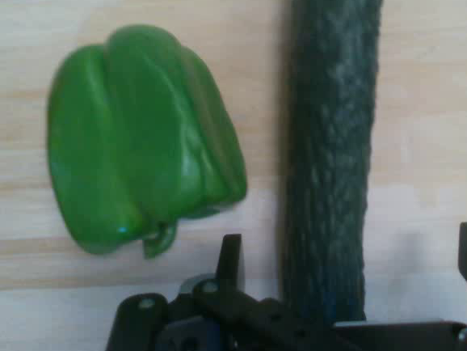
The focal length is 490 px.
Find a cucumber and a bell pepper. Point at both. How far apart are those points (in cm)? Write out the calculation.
Cucumber: pixel (332, 129), depth: about 19.8 cm
Bell pepper: pixel (138, 138), depth: about 18.9 cm
Gap across the image: about 7.6 cm
Depth gap = 19.8 - 18.9 = 0.9 cm
Distance = sqrt(gap across the image^2 + depth gap^2) = sqrt(7.6^2 + 0.9^2) = 7.7 cm
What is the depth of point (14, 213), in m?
0.24
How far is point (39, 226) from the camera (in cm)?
23.9
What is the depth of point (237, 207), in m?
0.23
